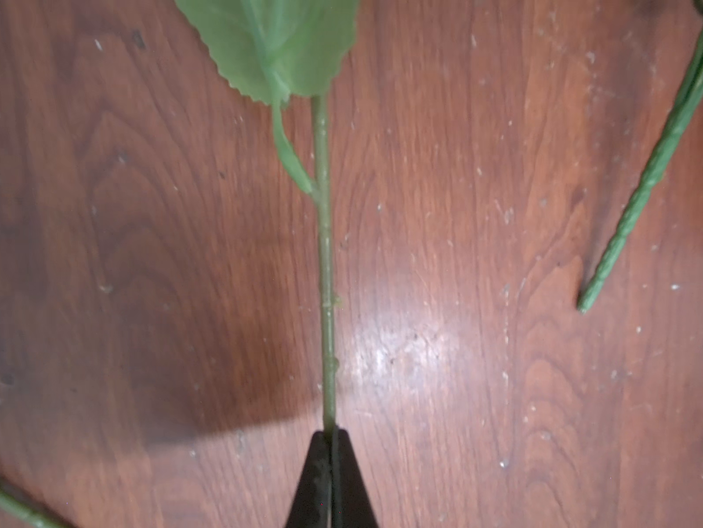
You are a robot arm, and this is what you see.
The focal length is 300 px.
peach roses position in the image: Not found.
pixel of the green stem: [325, 274]
